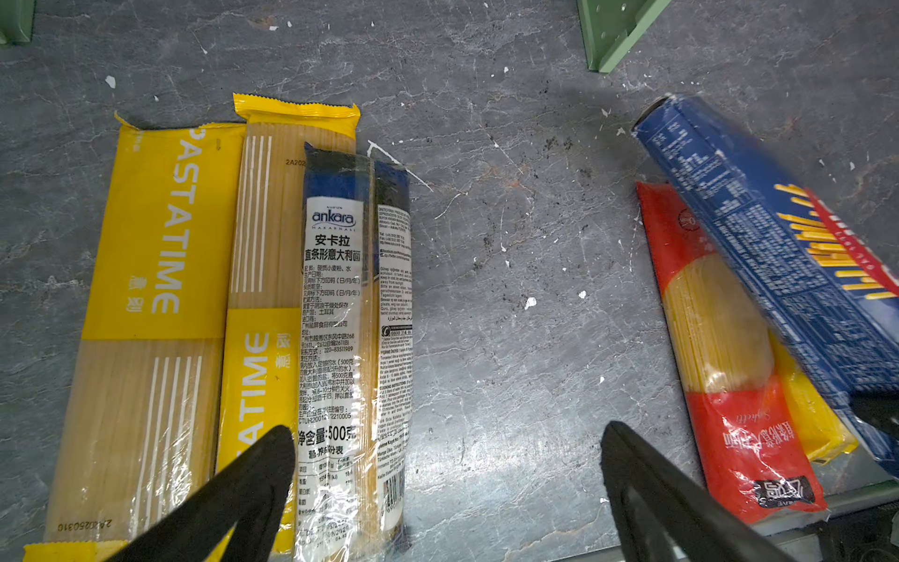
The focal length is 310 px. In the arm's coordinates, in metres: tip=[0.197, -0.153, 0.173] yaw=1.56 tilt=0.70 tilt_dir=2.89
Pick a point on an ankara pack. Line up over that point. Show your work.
Ankara pack: at (335, 292)
Spot straight below the gripper: (411, 384)
Error right in the image ≈ -0.055 m
Error up in the image ≈ 0.058 m
Image right, in the arm's axes = (cos(yaw), sin(yaw)) = (cos(1.56), sin(1.56)) = (0.011, 1.000)
Image up, in the arm's axes = (-sin(yaw), cos(yaw)) = (-1.000, 0.011)
Move = error right × image right + error up × image up = -0.055 × (0.011, 1.000) + 0.058 × (-1.000, 0.011) = (-0.059, -0.054) m
New position = tip + move = (0.197, -0.153) + (-0.059, -0.054) = (0.138, -0.207) m
Distance to move = √((-0.059)² + (-0.054)²) = 0.080 m
Lined up already (within 0.02 m)? 0.080 ≥ 0.02, so no
